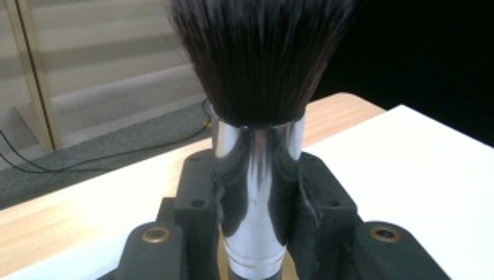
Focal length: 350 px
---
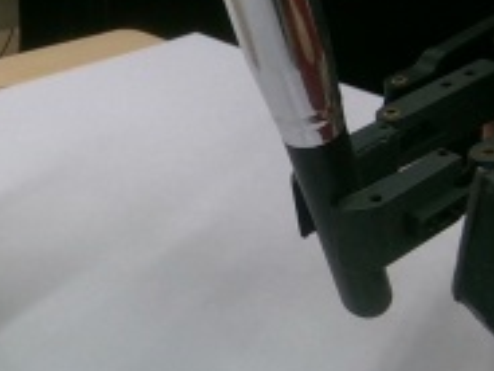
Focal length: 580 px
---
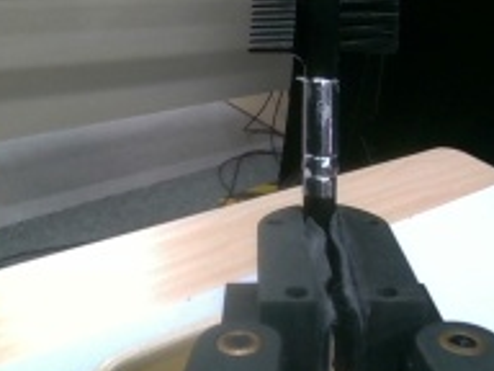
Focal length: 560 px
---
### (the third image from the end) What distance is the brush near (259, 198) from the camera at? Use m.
0.083 m

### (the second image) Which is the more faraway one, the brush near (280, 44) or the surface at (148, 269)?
The surface at (148, 269)

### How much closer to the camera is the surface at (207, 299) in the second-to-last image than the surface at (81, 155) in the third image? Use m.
1.333 m

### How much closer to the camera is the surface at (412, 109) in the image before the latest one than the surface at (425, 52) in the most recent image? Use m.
1.065 m

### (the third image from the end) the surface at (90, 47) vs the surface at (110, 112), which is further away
The surface at (110, 112)

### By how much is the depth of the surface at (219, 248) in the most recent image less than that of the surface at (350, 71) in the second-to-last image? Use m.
0.731 m

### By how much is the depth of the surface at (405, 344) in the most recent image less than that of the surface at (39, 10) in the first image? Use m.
1.048 m

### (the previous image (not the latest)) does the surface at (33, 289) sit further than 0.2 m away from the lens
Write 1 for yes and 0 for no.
1

